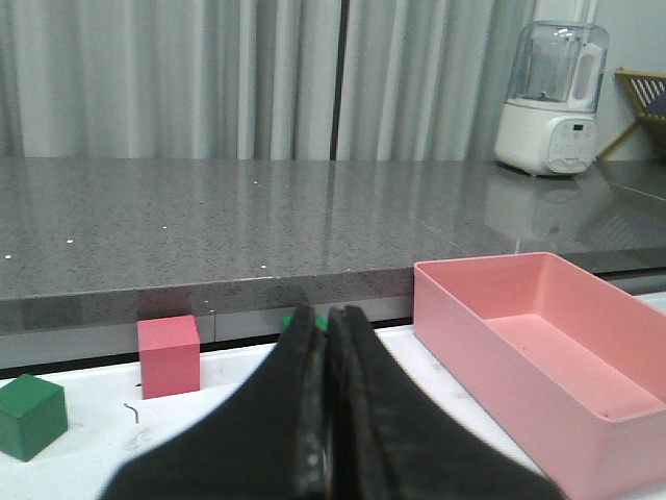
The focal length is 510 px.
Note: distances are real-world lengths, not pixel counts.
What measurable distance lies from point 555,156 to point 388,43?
49.6 centimetres

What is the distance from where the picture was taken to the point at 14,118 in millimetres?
1060

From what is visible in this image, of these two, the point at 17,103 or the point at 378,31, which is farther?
the point at 378,31

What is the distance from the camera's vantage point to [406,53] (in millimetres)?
1295

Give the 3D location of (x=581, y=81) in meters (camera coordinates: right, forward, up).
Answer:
(0.591, 1.229, 0.346)

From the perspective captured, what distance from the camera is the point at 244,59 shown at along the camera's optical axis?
114.6 cm

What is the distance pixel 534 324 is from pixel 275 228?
41.2 cm

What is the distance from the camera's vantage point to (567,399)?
44.3 centimetres

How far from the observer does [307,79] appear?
4.033 ft

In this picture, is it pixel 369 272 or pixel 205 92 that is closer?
pixel 369 272

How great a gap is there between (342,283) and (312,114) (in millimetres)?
692

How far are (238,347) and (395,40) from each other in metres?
0.897

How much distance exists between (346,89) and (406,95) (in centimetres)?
17.5

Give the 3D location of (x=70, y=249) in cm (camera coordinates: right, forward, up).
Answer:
(-33.2, 64.8, -2.8)

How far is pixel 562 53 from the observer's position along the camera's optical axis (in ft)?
4.033

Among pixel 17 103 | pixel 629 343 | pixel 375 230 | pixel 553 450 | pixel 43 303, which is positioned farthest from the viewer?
pixel 17 103

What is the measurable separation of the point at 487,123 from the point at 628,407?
1.004 metres

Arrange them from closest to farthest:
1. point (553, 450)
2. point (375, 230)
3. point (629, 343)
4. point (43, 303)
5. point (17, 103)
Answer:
point (553, 450) → point (43, 303) → point (629, 343) → point (375, 230) → point (17, 103)

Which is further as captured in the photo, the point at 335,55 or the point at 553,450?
the point at 335,55

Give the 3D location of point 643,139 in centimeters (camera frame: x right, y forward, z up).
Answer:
(98.8, 164.1, 28.0)

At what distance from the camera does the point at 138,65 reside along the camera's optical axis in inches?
42.34

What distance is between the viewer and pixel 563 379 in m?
0.630

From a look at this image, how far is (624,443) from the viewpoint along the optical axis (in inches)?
16.52
